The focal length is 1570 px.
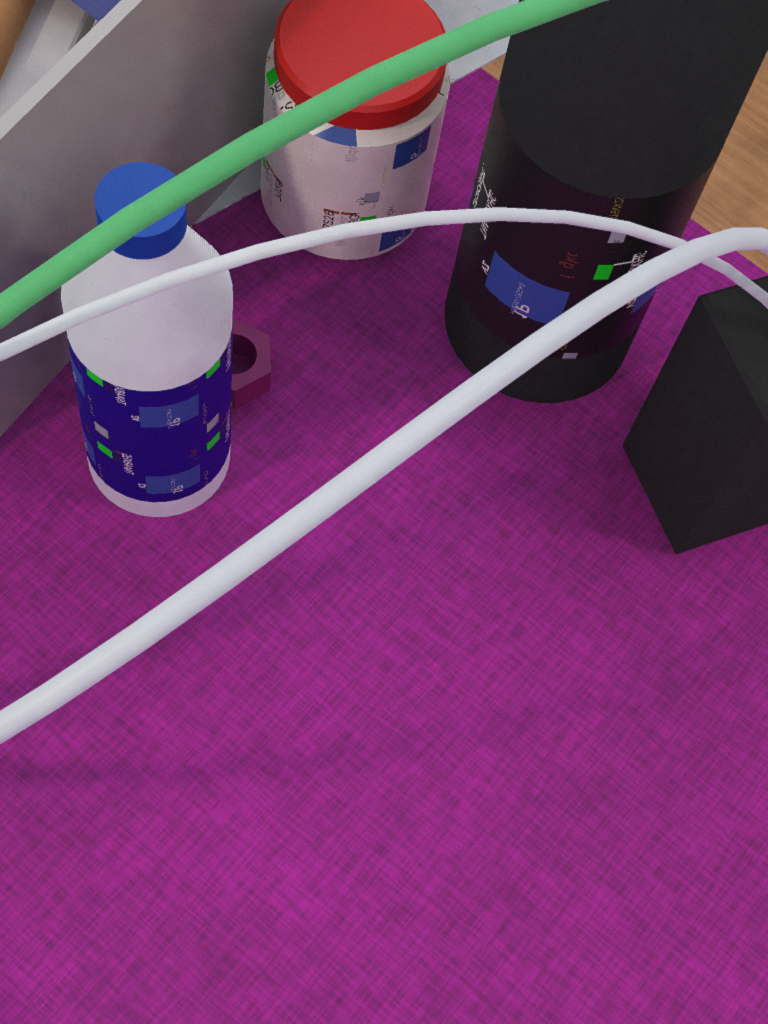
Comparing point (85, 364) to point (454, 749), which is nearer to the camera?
point (85, 364)

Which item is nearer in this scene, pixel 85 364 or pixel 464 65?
pixel 85 364

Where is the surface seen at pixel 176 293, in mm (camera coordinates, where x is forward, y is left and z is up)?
(539, 71, 75)

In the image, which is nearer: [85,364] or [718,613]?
[85,364]

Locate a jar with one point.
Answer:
[365,140]

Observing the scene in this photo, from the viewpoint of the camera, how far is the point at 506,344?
26.64 inches

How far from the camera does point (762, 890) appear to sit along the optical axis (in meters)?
0.627

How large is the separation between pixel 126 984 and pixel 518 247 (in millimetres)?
320

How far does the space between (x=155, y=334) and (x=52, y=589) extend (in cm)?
15.3

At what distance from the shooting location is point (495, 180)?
0.607 meters

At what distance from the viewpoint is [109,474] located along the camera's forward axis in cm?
64.5

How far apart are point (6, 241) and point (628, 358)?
29.3 centimetres

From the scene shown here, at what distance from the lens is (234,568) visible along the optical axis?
37.3 cm

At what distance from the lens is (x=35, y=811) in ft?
2.008

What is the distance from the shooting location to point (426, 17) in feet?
2.153

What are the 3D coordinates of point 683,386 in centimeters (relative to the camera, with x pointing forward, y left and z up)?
(62.7, -12.0, 5.0)

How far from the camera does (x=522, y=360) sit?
0.398 meters

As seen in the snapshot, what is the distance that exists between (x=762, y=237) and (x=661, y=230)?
4.69 inches
